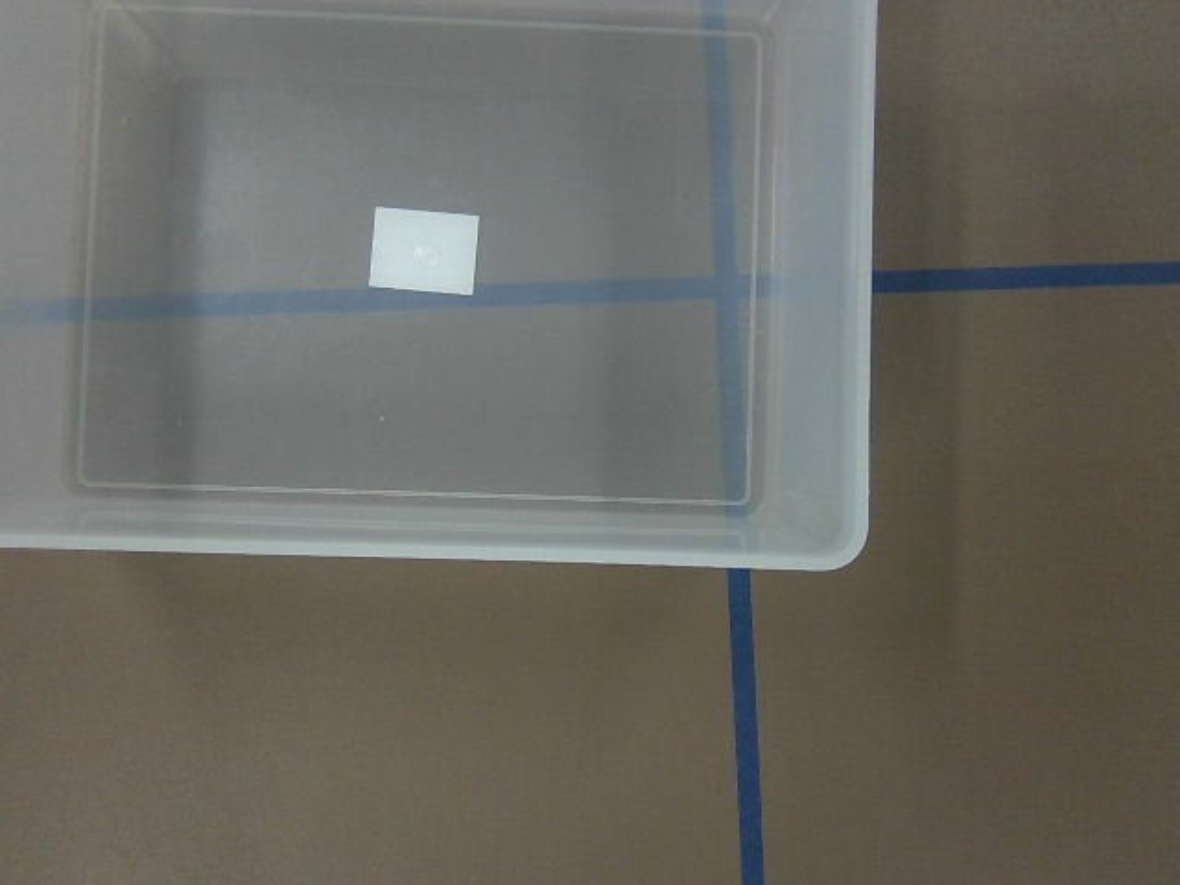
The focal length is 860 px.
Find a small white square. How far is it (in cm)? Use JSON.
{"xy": [424, 249], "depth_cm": 37.4}
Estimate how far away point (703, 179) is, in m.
0.378
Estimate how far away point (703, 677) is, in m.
0.374
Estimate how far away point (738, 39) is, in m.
0.380
